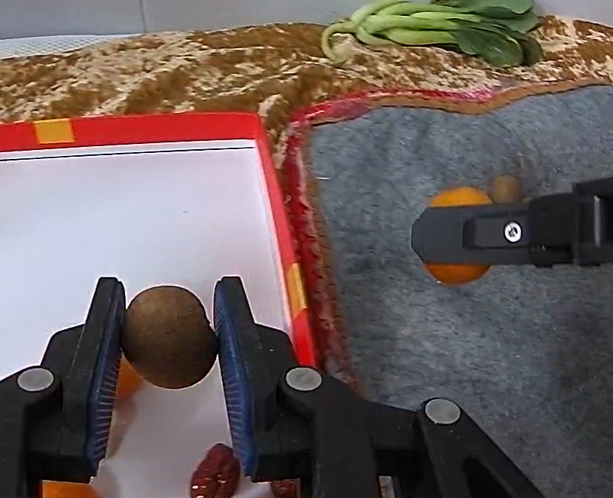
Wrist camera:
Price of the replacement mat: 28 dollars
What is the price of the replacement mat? 28 dollars
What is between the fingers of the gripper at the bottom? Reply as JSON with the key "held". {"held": "round brown object"}
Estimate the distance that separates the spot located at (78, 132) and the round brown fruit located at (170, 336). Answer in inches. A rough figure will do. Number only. 9
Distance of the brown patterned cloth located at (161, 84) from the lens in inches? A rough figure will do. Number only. 12
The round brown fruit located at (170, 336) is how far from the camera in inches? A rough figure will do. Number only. 4
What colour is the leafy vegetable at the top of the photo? Green
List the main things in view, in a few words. Leafy vegetable, round brown object, orange round objects, wrinkled dark red items, patterned cloth, grey mat, red-edged white surface, black grippers
